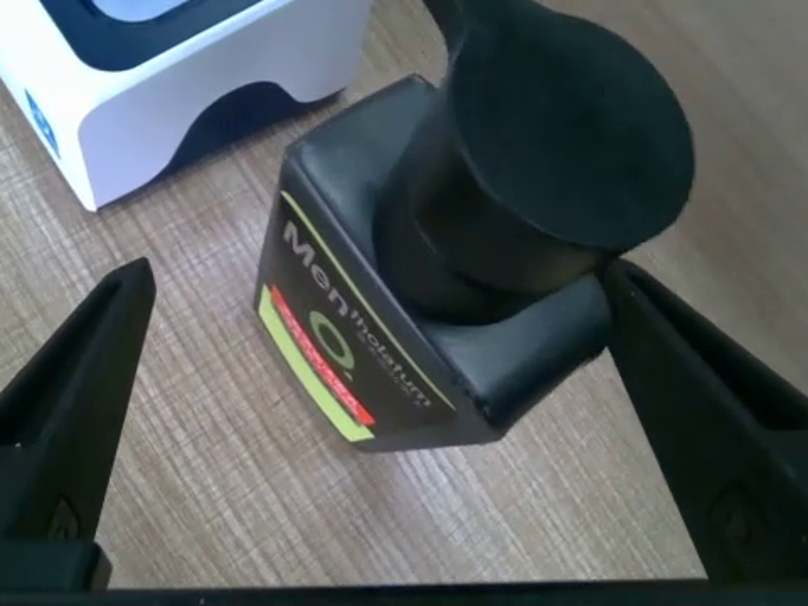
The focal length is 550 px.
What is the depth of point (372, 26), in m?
0.235
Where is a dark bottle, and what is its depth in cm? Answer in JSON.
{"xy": [483, 184], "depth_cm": 6.2}
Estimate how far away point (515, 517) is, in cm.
18.2
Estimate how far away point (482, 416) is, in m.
0.093
